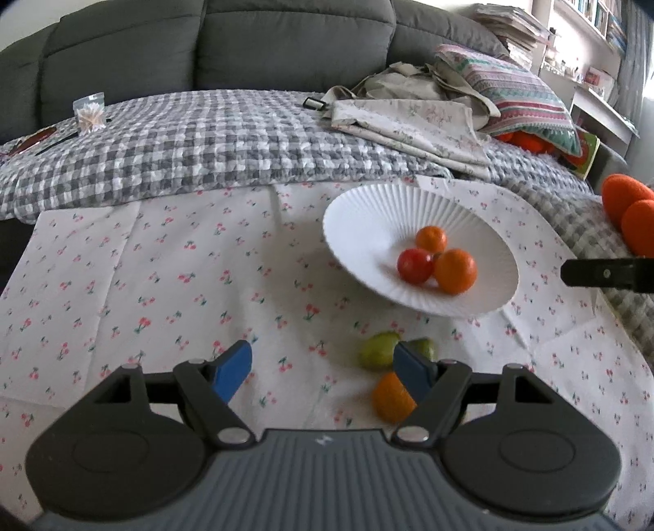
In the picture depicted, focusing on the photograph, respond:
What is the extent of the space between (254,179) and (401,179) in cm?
21.4

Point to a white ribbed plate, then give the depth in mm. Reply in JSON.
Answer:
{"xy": [367, 212], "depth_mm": 340}

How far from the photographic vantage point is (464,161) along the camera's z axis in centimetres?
48.4

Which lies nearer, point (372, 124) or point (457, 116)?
point (372, 124)

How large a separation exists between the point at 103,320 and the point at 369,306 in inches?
9.92

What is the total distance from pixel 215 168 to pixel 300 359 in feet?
0.953

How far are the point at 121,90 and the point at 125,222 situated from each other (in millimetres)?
645

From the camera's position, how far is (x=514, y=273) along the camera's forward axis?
10.65 inches

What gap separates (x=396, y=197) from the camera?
36.3 cm

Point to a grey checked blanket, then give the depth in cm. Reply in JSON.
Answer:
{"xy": [213, 138], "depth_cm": 39.4}

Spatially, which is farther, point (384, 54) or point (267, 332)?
point (384, 54)

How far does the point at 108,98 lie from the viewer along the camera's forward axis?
0.617 meters

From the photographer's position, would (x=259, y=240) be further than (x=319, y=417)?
Yes

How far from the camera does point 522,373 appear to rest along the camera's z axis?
7.8cm

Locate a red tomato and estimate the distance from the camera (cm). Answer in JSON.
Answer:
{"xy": [415, 265], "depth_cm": 27.7}

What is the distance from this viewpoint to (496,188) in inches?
18.02

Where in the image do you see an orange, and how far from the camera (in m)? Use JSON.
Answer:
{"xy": [390, 398], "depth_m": 0.190}

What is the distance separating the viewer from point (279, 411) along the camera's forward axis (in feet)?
0.642

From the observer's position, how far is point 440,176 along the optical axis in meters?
0.454

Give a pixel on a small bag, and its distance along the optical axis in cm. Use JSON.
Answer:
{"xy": [89, 112], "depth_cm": 40.0}

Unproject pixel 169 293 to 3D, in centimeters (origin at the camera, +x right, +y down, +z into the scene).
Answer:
(-14.5, 1.8, 26.2)

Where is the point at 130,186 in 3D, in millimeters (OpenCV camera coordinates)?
(-269, -123, 350)
